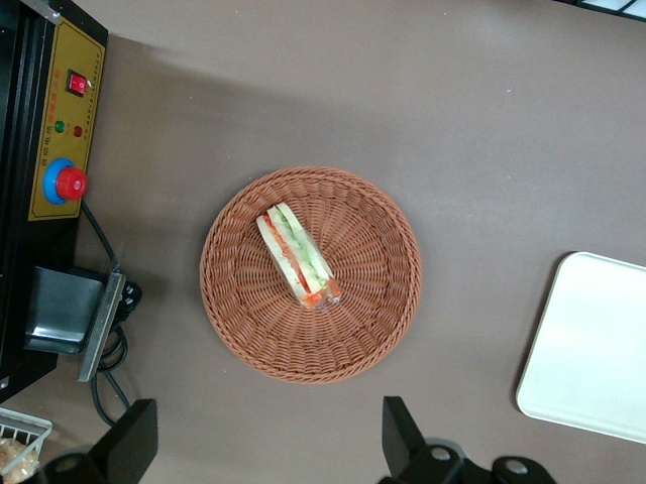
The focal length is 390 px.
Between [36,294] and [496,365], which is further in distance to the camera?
[496,365]

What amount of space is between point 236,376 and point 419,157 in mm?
421

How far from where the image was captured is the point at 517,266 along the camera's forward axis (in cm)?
58.0

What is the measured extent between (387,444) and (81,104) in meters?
0.539

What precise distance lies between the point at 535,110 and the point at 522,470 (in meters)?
0.582

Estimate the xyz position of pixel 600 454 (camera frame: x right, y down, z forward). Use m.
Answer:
(0.433, 0.328, 0.616)

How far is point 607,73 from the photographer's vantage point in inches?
21.68

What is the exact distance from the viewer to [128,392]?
0.587m

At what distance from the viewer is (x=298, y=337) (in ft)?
1.868

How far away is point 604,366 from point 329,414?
430mm

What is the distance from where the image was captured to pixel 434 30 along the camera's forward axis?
539 mm

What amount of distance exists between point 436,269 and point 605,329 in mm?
279

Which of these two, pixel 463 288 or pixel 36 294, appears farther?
pixel 463 288

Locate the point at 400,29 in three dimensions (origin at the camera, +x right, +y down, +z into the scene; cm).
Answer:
(10.3, -30.0, 53.7)

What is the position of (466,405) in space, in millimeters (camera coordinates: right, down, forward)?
(218, 246, 603)

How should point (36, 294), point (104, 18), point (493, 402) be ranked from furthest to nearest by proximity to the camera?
point (493, 402)
point (104, 18)
point (36, 294)

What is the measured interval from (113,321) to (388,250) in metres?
0.397

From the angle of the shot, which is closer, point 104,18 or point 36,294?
point 36,294

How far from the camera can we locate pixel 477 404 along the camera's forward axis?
1.978 ft

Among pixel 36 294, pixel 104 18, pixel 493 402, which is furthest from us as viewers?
pixel 493 402

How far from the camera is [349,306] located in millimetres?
568

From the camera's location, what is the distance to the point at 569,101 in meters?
0.554

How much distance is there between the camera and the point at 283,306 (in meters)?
0.564
